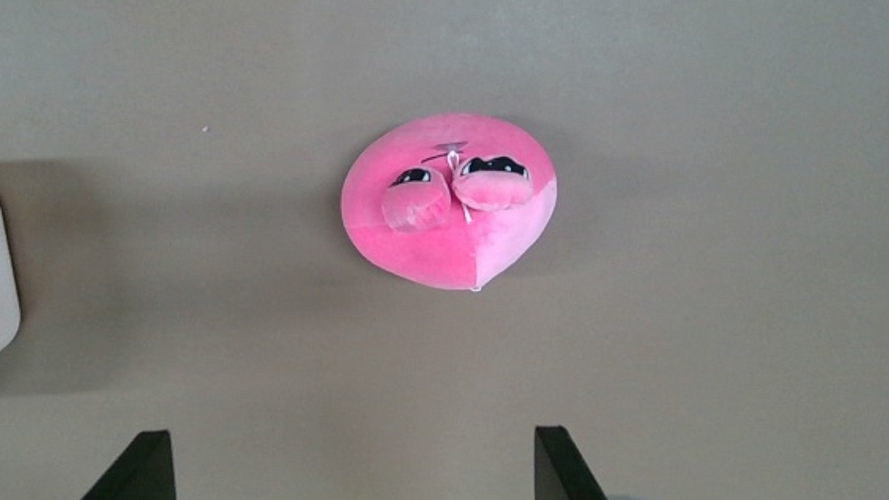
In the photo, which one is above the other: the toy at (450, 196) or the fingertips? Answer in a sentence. In the photo, the toy at (450, 196) is above the fingertips.
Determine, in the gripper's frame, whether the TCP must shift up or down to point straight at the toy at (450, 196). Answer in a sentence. In the gripper's own frame, pointing straight at the toy at (450, 196) requires the gripper to move up.
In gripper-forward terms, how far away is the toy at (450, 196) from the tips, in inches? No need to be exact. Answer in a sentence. The along-axis distance from the fingertips to the toy at (450, 196) works out to 11 in.
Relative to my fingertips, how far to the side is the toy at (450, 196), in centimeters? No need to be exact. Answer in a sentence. To be in line with the toy at (450, 196), the fingertips should slide 5 cm right.
